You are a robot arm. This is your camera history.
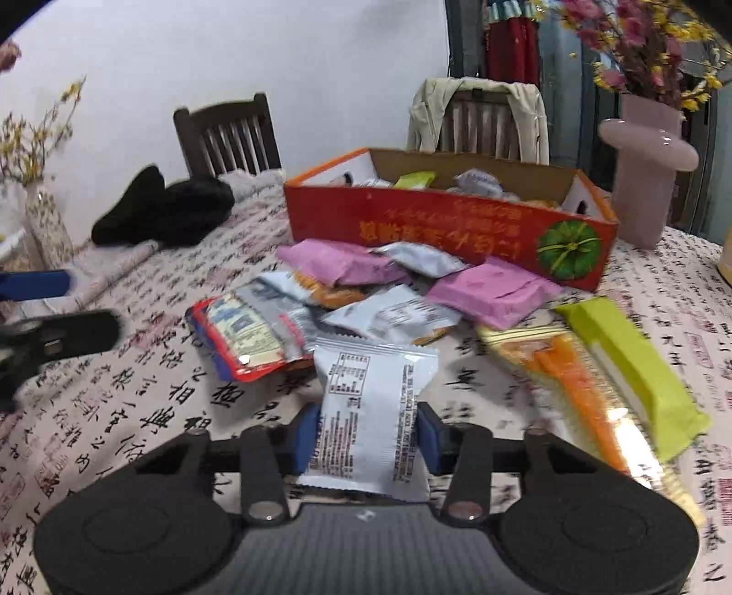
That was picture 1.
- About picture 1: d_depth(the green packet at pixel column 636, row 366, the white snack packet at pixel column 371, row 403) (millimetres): 36
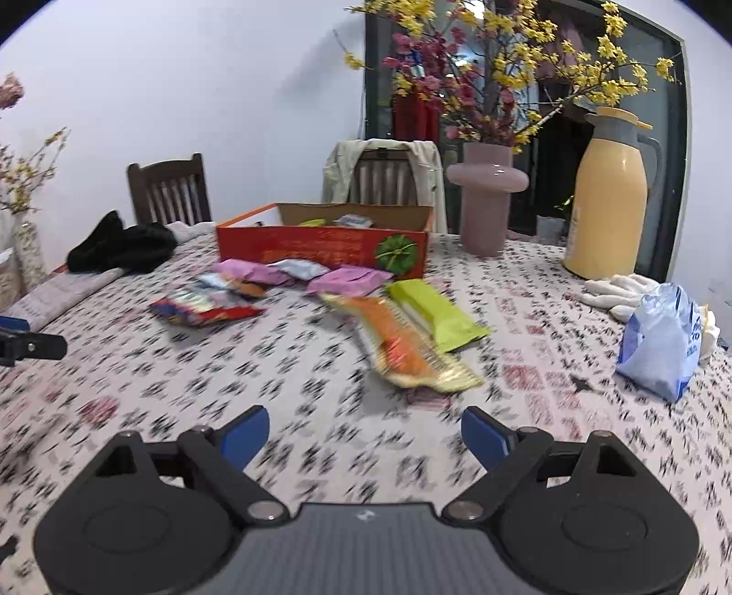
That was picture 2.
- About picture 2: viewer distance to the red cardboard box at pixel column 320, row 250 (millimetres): 454
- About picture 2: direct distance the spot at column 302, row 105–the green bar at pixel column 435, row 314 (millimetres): 1859
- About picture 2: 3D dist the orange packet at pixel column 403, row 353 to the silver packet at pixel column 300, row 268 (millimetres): 213
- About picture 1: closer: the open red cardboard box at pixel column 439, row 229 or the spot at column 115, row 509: spot at column 115, row 509
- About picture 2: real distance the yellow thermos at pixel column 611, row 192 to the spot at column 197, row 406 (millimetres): 608
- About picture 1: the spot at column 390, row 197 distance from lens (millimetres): 284
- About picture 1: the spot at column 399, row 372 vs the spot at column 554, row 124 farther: spot at column 554, row 124
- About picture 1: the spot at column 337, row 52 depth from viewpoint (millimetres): 1322
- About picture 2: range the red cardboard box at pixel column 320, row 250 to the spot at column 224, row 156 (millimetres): 1280
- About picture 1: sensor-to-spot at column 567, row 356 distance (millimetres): 169
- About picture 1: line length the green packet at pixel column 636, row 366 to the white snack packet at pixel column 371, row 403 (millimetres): 169
